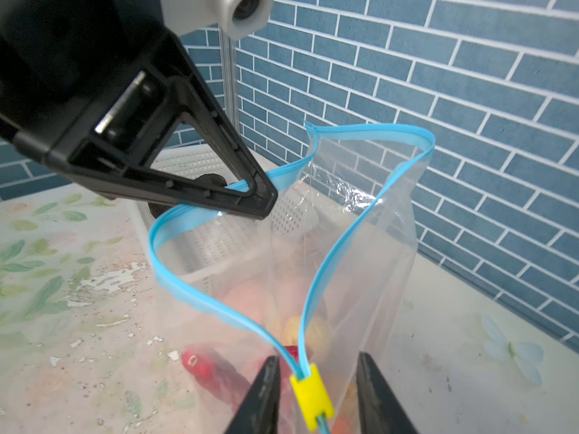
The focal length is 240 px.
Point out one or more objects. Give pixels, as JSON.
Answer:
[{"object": "yellow slider", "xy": [312, 392]}]

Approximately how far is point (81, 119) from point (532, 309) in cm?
69.5

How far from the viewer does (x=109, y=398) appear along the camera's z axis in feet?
1.015

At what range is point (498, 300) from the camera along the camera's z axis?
479 millimetres

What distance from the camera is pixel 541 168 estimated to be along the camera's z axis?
1.199 feet

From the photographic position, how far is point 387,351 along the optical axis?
36.6cm

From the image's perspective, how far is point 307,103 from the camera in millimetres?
652

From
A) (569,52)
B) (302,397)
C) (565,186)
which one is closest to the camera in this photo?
(302,397)

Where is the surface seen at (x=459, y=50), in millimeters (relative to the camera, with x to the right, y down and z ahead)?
(286, -261, 391)

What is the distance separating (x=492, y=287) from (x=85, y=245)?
81.4 cm

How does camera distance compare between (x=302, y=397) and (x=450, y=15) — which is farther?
(x=450, y=15)

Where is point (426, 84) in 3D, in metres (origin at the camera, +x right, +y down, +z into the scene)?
(0.257, -0.231, 0.442)

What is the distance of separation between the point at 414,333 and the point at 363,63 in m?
0.507

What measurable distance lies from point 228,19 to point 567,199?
0.538m

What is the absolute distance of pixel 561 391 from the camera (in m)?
0.331

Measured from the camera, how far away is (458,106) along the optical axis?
41.7 cm

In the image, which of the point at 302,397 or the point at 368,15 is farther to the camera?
the point at 368,15

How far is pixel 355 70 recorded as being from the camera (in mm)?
530
